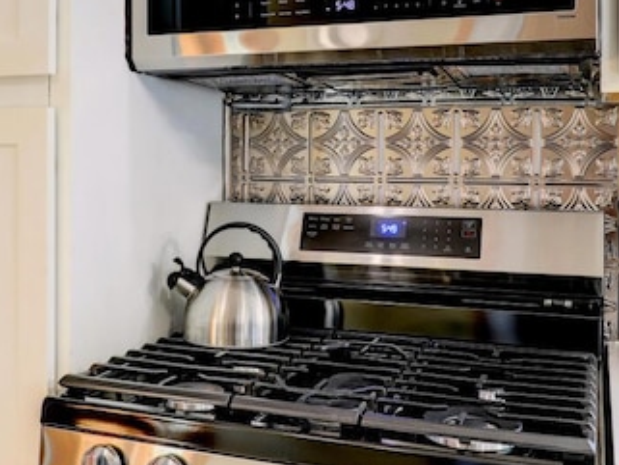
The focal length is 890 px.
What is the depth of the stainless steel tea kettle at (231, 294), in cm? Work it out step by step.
Endpoints: (231, 221), (231, 351)
Actual size ≈ 23.4 cm
Size in the image = 351 - 221 = 130 px
Distance = focal length × actual size / size in the image = 890 × 23.4 / 130 = 160.2 cm
